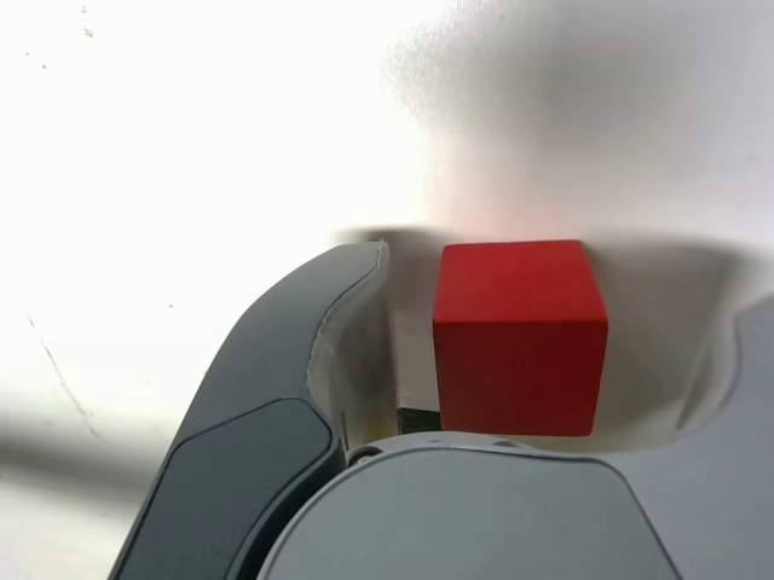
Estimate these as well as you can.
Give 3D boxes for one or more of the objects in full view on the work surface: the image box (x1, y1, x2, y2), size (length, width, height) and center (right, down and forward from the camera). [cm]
red cube: [433, 240, 607, 436], [3.8, 3.6, 4.3], [3.5, 1.0, 13.1] cm

